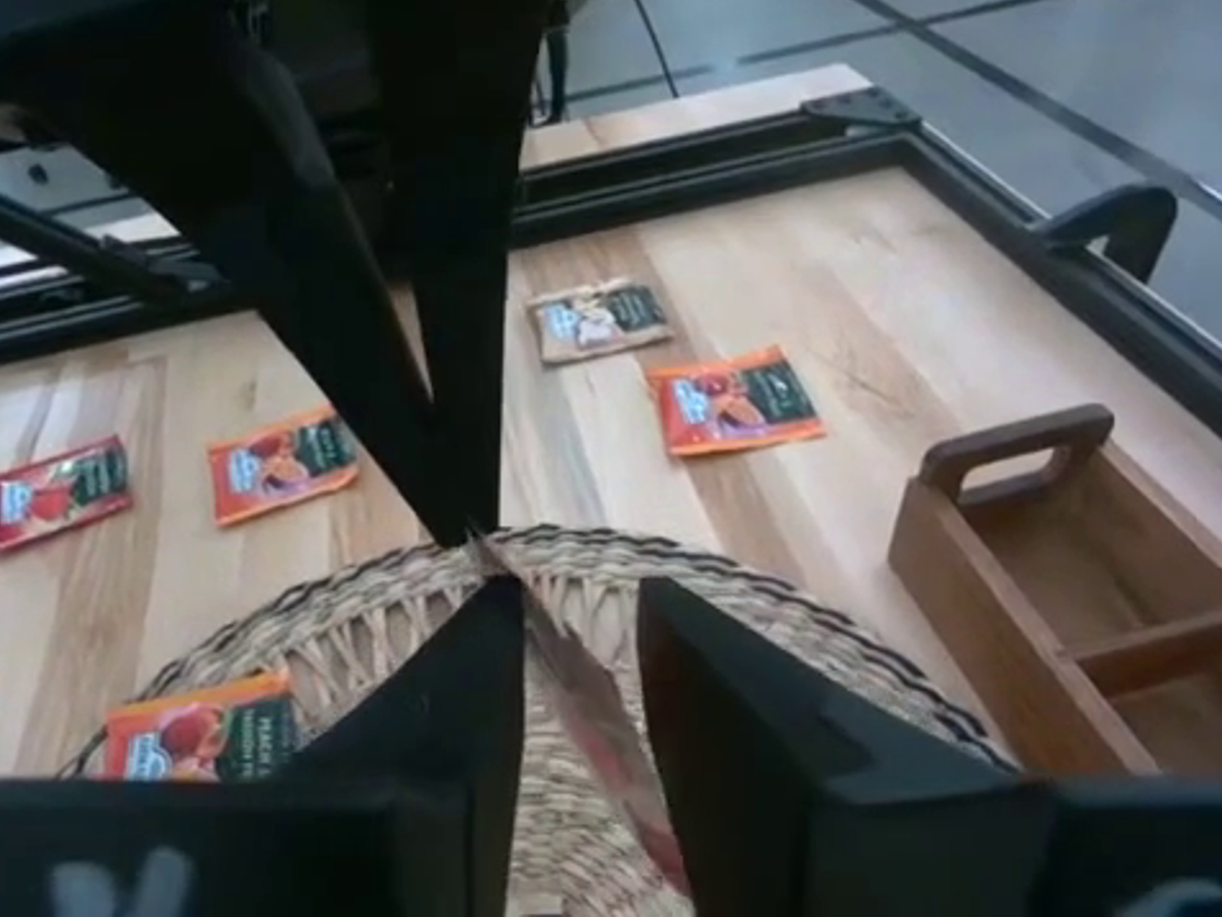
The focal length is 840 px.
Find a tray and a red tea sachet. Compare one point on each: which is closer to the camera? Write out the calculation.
Tray: at (1133, 651), depth ≈ 25.8 cm
Red tea sachet: at (55, 494), depth ≈ 44.6 cm
Depths: 25.8 < 44.6
Closer to the camera: tray
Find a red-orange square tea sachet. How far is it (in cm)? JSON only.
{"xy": [283, 466], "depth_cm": 43.6}
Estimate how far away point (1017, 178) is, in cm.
204.5
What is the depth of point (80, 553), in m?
0.418
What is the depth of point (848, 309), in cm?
46.2
